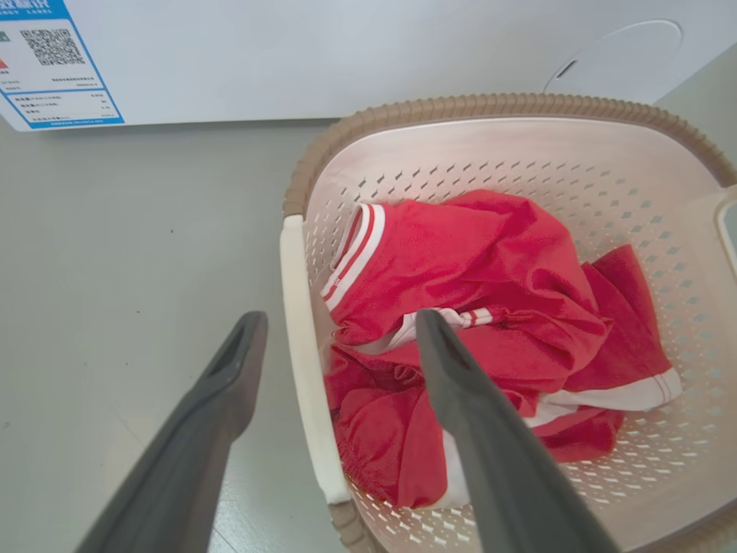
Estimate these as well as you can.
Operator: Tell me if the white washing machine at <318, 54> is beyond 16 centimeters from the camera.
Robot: Yes
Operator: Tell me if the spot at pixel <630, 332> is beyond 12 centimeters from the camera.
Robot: Yes
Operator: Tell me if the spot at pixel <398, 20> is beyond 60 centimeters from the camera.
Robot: No
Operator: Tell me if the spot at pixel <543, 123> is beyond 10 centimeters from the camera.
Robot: Yes
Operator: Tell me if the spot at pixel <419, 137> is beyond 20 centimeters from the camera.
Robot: Yes
